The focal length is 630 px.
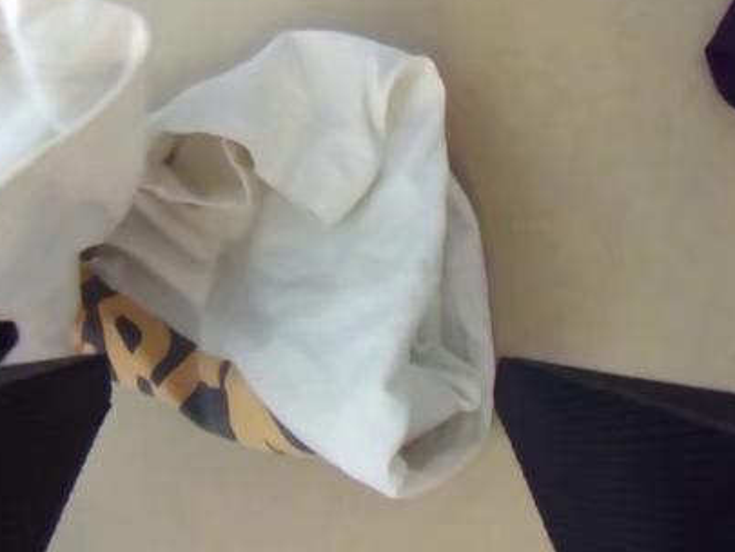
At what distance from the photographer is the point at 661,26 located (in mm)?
291

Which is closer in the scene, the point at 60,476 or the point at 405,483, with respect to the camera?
the point at 60,476

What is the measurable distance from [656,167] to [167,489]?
0.34m

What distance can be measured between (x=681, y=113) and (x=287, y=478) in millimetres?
292

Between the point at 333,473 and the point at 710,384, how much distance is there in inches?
8.16

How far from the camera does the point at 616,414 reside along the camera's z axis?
0.244ft

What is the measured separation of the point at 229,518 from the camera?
350 millimetres

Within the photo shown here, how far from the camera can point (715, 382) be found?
282 mm

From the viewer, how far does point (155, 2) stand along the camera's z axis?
1.229ft

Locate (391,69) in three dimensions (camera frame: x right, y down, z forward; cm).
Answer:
(1.0, -8.4, 24.5)

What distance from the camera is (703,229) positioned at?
0.937 feet

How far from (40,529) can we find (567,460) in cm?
7.8

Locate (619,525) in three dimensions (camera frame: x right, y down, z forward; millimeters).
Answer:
(33, 33, 73)

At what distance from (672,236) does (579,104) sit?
84 millimetres

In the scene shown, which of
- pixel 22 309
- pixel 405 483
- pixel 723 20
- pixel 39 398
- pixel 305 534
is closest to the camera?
pixel 39 398

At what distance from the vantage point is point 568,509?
8.5cm

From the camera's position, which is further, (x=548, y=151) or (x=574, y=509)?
(x=548, y=151)

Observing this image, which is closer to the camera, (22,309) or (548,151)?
(22,309)

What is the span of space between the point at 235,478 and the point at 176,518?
5.4cm

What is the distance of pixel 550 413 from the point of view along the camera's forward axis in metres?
0.09

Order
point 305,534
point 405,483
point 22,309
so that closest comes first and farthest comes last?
point 22,309 < point 405,483 < point 305,534

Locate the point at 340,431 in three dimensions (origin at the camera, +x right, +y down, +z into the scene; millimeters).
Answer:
(-10, 58, 229)

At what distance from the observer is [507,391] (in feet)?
0.35
